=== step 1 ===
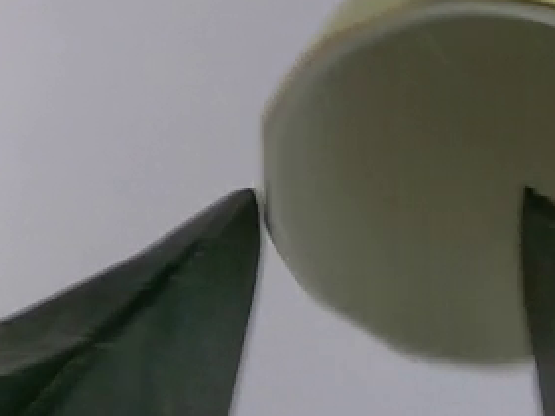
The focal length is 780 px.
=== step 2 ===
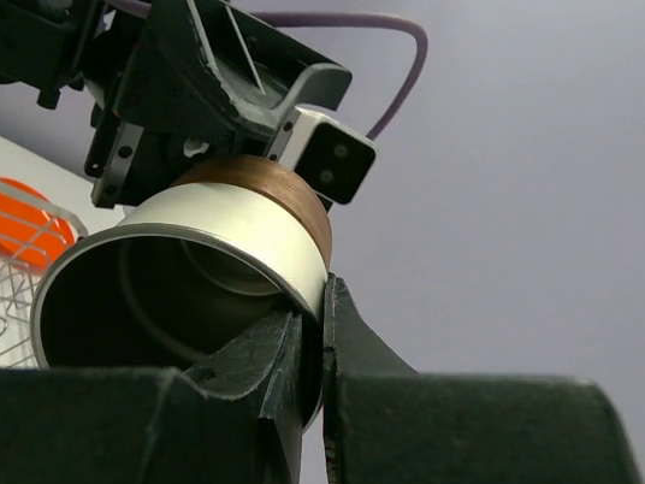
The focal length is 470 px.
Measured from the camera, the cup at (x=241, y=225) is 12.1 cm away.
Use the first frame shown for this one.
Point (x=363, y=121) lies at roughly 14.9 cm from the camera.
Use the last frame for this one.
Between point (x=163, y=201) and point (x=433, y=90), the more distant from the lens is point (x=433, y=90).
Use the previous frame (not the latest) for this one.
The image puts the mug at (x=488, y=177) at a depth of 15.4 cm.
